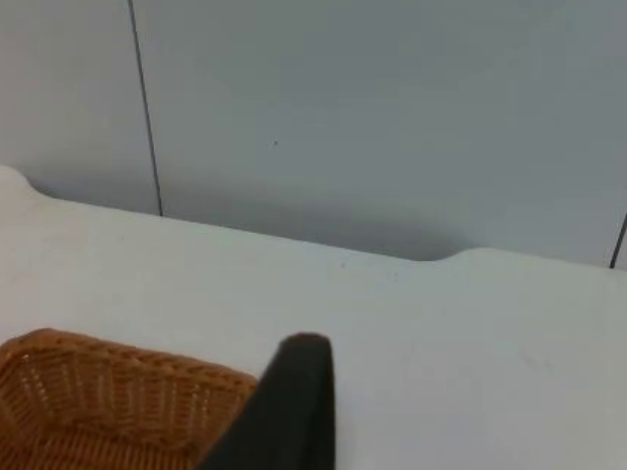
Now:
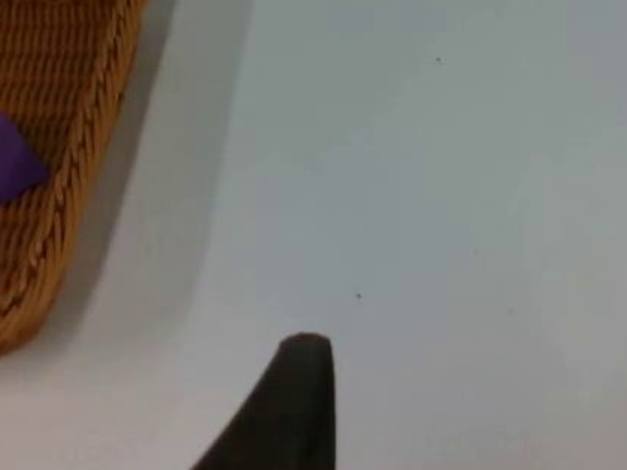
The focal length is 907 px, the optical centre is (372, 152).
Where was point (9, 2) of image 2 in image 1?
[126, 435]
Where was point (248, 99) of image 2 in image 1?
out of view
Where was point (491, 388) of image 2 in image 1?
out of view
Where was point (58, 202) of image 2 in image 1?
out of view
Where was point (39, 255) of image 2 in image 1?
out of view
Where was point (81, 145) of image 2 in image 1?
out of view
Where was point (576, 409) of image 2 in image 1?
out of view
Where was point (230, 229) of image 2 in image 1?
out of view
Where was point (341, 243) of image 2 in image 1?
out of view
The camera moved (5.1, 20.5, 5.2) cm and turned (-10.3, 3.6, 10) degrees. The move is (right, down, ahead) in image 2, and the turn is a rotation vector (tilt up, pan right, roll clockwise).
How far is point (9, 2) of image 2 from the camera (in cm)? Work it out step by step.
Same point in image 1: (126, 435)
Lens distortion: small
Without the rotation = (126, 435) rotated by (10.3, -3.6, -10) degrees = (114, 310)
Shift in y = 310 - 2 = 308 px
Pixels from centre = 310 - 152 = 158 px
Depth = (focal length · move down - pixels from centre · move ahead) / shift = (907 · 20.5 - 158 · 5.2) / 308 = (18593.5 - 821.6) / 308 = 17771.9 / 308 = 57.7 cm
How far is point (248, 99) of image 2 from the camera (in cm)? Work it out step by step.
Same point in image 1: out of view, so can't triangulate
Estimated depth ≈ 53.5 cm
